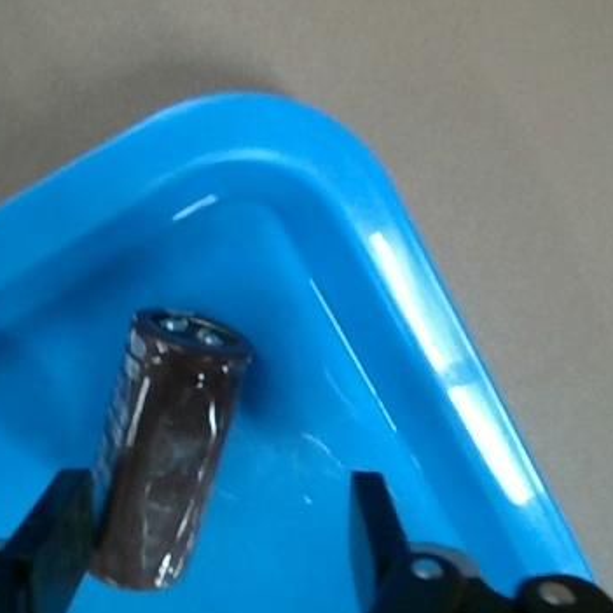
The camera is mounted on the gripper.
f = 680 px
Q1. need to line up on the dark brown capacitor at pixel 184,365, how much each way
(in inches)
A1. Left by 0.3 in / up by 1.7 in

Q2. Please report the distance between the lens and the dark brown capacitor at pixel 184,365. (in inches)
A2. 5.8 in

